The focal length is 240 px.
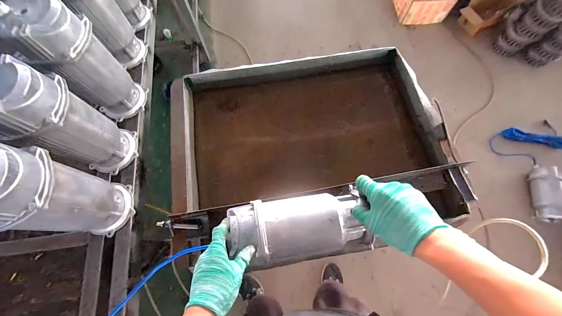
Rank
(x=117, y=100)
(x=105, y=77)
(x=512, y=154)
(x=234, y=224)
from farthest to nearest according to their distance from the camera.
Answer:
(x=512, y=154) → (x=117, y=100) → (x=105, y=77) → (x=234, y=224)

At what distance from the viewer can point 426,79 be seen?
197.9cm

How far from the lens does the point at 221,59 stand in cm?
178.3

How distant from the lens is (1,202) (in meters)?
0.336

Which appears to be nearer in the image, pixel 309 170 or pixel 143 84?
pixel 143 84

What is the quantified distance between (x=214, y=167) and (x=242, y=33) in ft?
4.781

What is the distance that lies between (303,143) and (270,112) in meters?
0.169

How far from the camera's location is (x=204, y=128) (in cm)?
79.2

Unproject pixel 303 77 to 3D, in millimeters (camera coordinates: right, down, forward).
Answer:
(81, -288, 847)

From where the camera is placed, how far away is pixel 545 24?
62.35 inches

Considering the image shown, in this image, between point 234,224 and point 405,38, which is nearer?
point 234,224

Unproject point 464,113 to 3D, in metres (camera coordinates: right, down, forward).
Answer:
(1.424, -0.345, 1.849)

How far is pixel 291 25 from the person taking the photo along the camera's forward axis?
6.041 feet

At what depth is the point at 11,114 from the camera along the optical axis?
38.8cm

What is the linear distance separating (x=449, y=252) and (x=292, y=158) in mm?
638

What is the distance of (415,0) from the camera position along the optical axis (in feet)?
5.807

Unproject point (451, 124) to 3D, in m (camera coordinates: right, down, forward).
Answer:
(1.370, -0.273, 1.922)

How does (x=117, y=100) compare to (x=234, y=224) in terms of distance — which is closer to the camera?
(x=234, y=224)

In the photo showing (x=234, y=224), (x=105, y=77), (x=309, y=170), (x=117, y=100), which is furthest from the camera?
(x=309, y=170)

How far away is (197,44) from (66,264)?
4.674 ft

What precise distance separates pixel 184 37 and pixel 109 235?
1.398 meters

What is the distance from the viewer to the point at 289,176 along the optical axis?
35.29 inches

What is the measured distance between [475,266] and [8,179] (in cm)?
62.5
